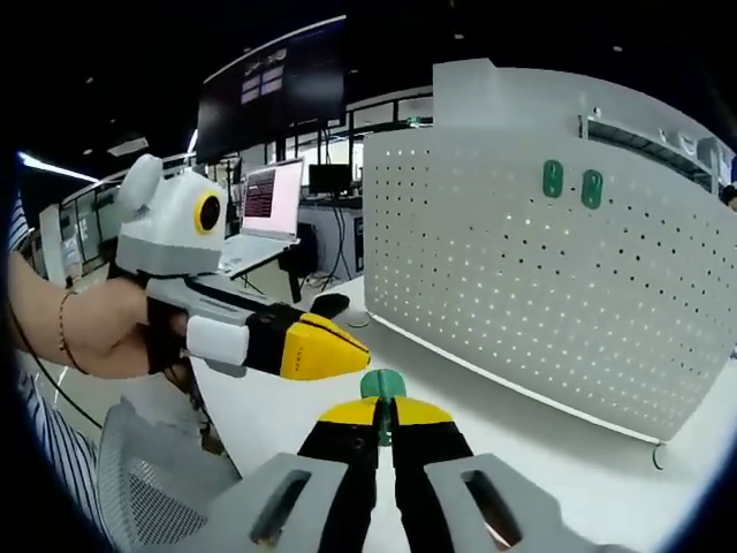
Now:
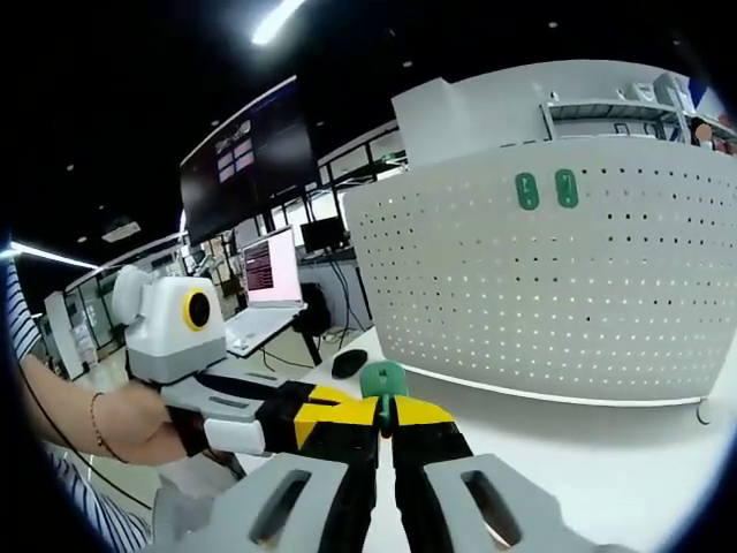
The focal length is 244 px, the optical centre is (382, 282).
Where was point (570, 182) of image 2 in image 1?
[597, 185]
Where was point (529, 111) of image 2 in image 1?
[566, 117]
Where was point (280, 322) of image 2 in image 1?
[269, 251]
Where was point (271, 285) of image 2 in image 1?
[268, 214]
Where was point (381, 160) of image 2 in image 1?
[406, 121]
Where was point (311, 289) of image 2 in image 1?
[306, 230]
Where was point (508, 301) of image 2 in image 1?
[505, 280]
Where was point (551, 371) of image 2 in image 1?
[528, 362]
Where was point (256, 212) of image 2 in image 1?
[270, 139]
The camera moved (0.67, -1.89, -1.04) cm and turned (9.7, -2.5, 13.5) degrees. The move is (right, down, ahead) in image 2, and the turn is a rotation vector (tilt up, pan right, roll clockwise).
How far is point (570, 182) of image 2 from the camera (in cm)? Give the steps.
In image 1: (597, 185)
Lens distortion: too large to triangulate
Depth by eye: about 19.3 cm
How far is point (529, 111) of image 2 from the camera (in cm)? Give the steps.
In image 1: (566, 117)
Lens distortion: too large to triangulate
Depth by eye: about 168.8 cm
